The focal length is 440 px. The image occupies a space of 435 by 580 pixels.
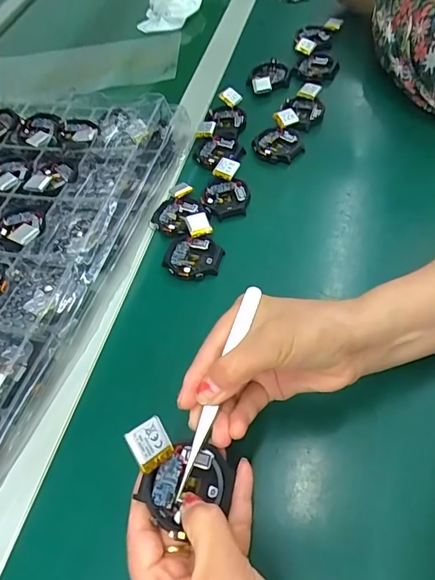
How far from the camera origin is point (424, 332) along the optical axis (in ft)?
0.929

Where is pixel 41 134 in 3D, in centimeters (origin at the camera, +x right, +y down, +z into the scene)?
(-19.5, -17.2, 48.8)

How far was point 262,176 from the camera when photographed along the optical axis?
462 millimetres

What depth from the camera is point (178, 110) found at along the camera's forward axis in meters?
0.491

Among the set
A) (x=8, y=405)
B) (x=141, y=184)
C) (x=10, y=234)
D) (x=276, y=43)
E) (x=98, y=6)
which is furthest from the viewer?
(x=98, y=6)

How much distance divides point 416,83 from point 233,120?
0.202 metres

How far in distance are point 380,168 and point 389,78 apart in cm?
10.5

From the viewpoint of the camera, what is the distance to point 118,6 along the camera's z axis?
1083 mm

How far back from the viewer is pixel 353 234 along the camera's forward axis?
0.410 m

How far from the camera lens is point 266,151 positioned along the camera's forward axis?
1.558ft

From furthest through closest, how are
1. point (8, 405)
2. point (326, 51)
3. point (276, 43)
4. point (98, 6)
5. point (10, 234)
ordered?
point (98, 6) → point (276, 43) → point (326, 51) → point (10, 234) → point (8, 405)

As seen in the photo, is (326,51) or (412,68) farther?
(326,51)

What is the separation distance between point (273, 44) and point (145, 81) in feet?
0.613

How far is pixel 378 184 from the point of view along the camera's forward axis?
18.79 inches

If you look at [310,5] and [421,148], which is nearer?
[421,148]

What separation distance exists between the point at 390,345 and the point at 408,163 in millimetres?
297

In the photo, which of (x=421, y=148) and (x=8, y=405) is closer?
(x=8, y=405)

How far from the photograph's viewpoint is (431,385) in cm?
31.3

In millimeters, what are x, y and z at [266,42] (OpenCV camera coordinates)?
(69, -350, 624)

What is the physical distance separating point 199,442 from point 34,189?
1.022ft

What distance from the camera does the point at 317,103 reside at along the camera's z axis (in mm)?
503

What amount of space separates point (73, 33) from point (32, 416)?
3.827 ft

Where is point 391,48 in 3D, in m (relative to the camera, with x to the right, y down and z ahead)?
(0.191, -0.265, 0.484)
